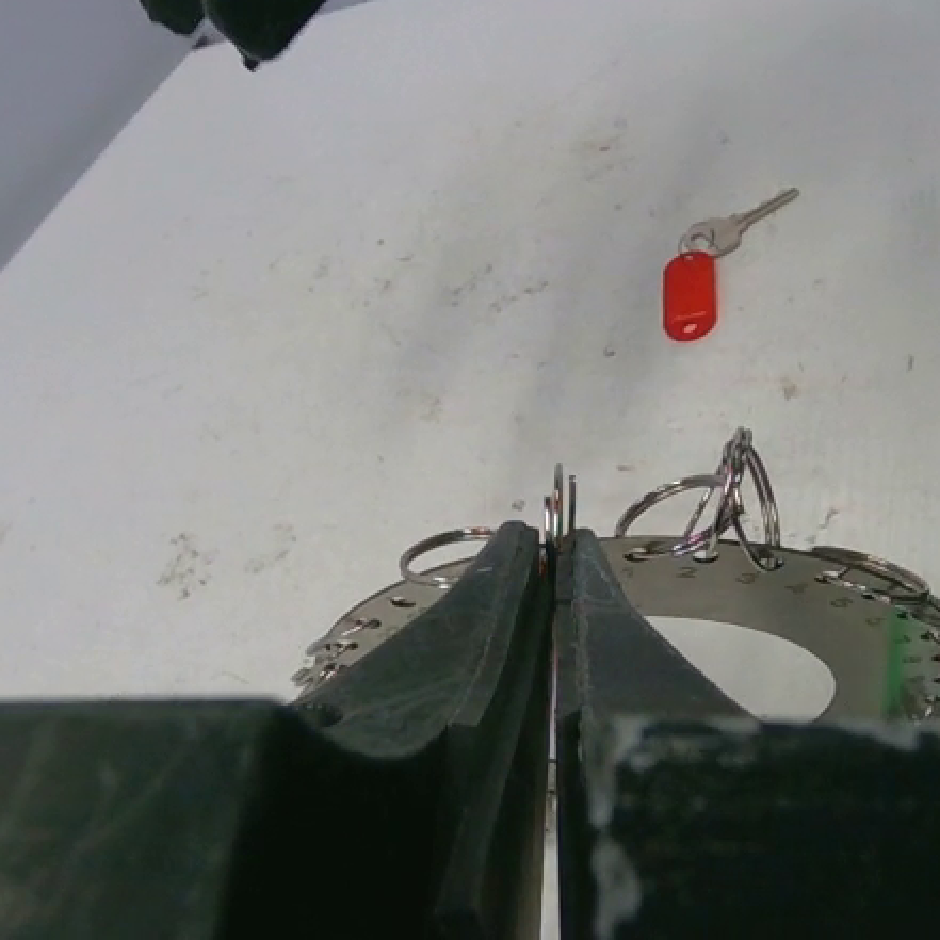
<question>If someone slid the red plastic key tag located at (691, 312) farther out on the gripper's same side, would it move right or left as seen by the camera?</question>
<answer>Right.</answer>
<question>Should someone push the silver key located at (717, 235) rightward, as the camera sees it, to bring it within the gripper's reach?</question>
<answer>No.</answer>
